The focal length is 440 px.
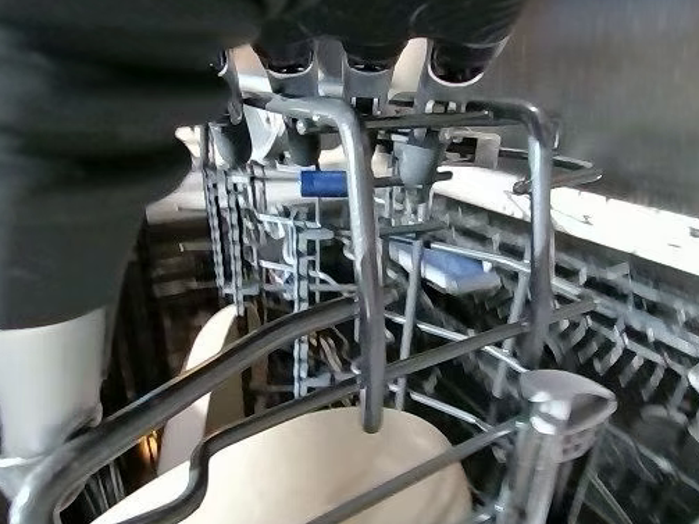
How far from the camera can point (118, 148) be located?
0.052 metres

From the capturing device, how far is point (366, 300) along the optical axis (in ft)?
0.293

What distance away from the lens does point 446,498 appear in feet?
0.477

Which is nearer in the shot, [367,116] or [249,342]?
[249,342]

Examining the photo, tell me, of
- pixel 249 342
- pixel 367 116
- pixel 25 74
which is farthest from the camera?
pixel 367 116

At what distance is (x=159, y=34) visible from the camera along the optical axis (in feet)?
0.159

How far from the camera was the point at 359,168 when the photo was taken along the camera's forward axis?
92mm

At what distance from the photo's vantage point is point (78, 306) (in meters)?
0.060

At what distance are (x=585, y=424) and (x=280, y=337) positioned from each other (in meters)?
0.087

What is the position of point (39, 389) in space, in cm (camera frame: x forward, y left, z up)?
(6.1, 4.6, -1.9)

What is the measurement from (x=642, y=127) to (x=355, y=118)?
203 millimetres

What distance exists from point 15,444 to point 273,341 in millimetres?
44

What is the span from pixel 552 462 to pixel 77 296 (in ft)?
0.403

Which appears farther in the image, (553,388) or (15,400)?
(553,388)

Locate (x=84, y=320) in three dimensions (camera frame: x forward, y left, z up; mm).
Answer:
(62, 39, -9)

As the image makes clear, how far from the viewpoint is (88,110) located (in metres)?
0.046

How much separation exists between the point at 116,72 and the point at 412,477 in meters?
0.128

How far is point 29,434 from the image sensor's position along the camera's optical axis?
63mm

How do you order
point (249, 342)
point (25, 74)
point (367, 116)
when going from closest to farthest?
point (25, 74) → point (249, 342) → point (367, 116)

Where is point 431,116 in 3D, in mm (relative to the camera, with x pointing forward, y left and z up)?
(120, -21, 38)

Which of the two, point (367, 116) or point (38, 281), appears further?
point (367, 116)

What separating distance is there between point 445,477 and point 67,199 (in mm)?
142

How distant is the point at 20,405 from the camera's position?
6.0 centimetres
